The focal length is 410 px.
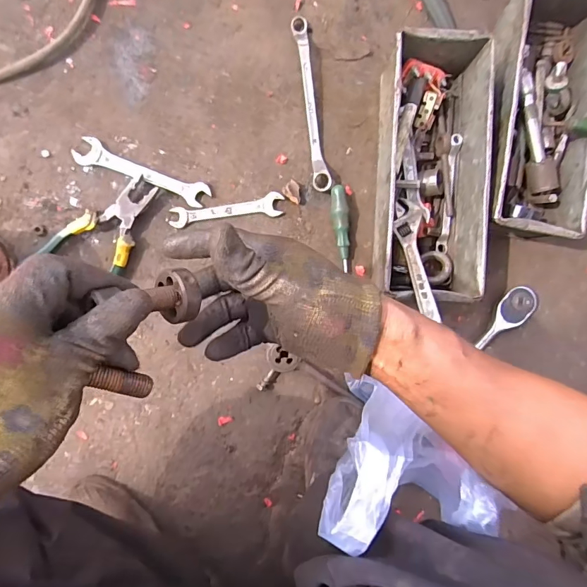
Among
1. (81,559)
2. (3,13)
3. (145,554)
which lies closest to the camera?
(81,559)

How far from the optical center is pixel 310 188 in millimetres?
568

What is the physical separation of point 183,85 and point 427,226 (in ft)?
1.217

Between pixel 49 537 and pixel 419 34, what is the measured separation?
603 millimetres

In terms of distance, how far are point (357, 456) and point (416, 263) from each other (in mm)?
271

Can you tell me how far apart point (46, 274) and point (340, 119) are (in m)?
0.462

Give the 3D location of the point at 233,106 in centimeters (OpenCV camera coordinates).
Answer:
(-8.0, -24.9, 54.9)

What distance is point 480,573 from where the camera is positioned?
0.211 m

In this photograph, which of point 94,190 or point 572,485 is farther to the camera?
point 94,190

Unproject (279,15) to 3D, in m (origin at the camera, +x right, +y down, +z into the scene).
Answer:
(-0.019, -0.369, 0.546)

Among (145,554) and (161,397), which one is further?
(161,397)

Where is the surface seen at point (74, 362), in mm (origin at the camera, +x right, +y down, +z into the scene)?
(-115, 36, 215)

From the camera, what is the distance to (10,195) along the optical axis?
1.734ft

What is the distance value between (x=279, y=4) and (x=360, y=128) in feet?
0.625

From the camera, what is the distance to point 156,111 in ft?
1.769

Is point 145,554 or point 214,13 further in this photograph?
point 214,13

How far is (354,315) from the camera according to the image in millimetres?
268

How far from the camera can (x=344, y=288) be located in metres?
0.272

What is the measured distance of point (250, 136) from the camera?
0.553m

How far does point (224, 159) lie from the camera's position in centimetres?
55.3

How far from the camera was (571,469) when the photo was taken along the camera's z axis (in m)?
0.267

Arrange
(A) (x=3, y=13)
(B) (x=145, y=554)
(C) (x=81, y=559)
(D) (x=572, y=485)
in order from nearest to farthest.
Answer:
(D) (x=572, y=485) < (C) (x=81, y=559) < (B) (x=145, y=554) < (A) (x=3, y=13)

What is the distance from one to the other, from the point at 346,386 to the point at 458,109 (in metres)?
0.402
